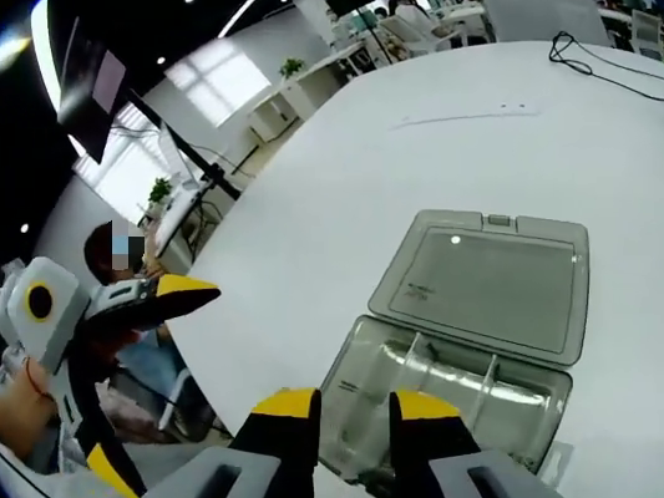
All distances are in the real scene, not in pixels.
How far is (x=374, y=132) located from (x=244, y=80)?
210.91 inches

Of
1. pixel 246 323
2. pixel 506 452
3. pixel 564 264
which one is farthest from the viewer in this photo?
pixel 246 323

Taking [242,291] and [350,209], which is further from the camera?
[242,291]

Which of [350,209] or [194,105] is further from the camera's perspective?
[194,105]

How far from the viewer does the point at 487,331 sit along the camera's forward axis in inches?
5.79

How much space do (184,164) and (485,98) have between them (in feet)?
2.52

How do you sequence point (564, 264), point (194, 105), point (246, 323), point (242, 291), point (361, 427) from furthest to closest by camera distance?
point (194, 105), point (242, 291), point (246, 323), point (361, 427), point (564, 264)

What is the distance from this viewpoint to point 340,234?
35.0 centimetres

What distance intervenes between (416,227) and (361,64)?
4.18 meters

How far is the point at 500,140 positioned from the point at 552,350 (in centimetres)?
28.9

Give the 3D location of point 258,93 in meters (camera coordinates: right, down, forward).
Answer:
(-1.543, -3.180, 4.580)

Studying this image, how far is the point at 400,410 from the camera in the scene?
0.270 ft

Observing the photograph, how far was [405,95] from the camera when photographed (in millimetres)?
552

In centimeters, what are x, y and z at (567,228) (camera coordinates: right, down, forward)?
(18.1, -2.2, 14.4)

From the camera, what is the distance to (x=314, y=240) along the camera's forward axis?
0.38m

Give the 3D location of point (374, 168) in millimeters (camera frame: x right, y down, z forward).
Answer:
(66, -130, 406)

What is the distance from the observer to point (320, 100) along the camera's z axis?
347.4cm

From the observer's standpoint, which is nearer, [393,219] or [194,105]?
[393,219]

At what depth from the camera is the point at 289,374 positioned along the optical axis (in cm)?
25.7

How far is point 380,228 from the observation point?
0.31m

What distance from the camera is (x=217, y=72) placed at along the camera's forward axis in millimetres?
4006

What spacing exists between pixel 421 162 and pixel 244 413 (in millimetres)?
403

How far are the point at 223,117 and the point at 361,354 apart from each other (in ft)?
17.57
